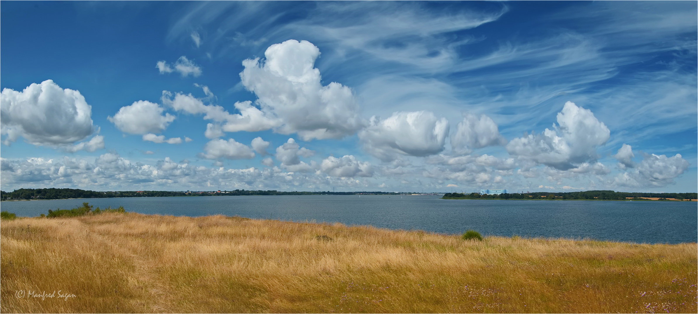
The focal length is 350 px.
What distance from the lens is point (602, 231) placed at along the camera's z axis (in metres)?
52.5

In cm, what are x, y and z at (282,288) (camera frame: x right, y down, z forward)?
(-183, 363, 965)

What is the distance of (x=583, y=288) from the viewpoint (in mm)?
9328

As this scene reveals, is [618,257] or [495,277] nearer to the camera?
[495,277]

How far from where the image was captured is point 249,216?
7638 cm

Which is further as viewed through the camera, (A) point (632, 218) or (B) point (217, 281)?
(A) point (632, 218)

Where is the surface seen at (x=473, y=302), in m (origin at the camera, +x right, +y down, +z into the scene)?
(3.01, 3.51, 8.47)

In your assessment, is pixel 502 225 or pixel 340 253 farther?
pixel 502 225

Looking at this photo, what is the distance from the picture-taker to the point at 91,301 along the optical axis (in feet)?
27.5

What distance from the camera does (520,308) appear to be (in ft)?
26.4

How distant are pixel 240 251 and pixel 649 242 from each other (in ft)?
156

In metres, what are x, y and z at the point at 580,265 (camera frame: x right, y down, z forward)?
(8.54, 3.99, 12.95)

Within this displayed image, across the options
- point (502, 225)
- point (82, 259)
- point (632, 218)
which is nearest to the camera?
point (82, 259)

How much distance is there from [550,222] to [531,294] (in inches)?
2664

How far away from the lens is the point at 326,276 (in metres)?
10.7

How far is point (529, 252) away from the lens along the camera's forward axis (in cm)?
1620

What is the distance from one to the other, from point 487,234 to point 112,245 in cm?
3833

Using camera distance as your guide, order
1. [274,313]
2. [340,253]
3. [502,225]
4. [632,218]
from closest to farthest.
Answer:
[274,313] → [340,253] → [502,225] → [632,218]

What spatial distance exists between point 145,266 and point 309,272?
6059mm

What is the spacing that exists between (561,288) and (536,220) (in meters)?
69.4

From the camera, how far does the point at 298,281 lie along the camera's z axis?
1012cm

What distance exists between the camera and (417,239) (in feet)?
79.6

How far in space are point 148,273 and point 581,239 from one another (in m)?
39.6
